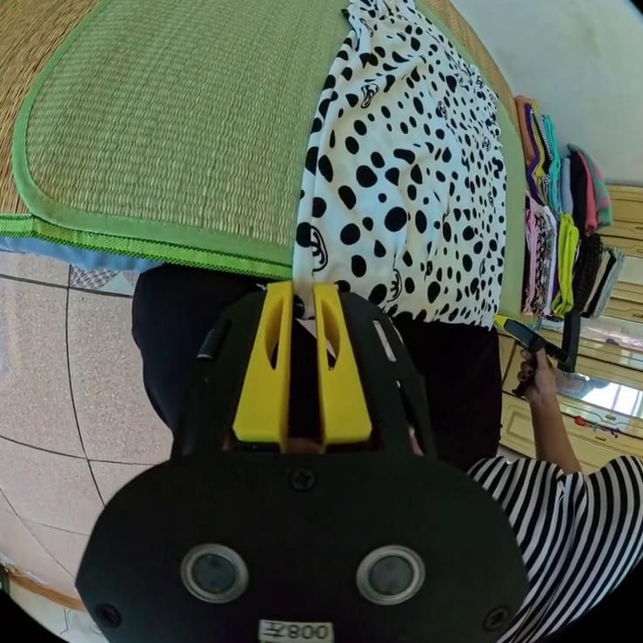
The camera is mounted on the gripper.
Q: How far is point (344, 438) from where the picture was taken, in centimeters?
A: It's roughly 6.6 cm from the lens.
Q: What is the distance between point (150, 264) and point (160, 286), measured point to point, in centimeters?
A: ~2.2 cm
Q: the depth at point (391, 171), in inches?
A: Roughly 10.0 in.
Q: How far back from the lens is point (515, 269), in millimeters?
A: It's roughly 696 mm from the lens.
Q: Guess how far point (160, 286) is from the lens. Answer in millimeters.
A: That's 181 mm.
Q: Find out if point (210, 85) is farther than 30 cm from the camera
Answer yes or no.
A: No
